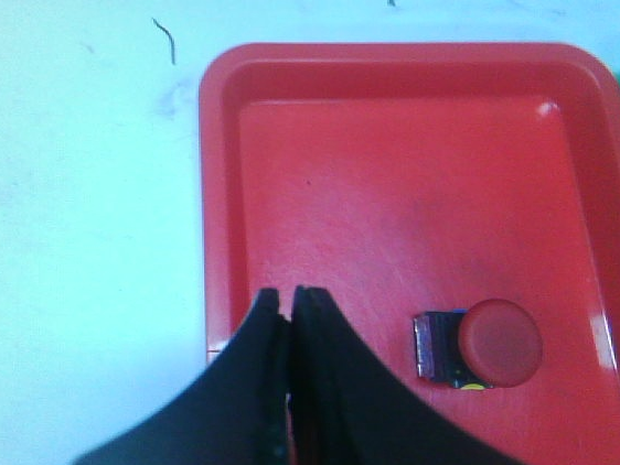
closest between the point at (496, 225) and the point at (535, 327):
The point at (535, 327).
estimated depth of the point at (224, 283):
28.5 cm.
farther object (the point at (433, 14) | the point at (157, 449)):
The point at (433, 14).
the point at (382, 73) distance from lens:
33.5 cm.
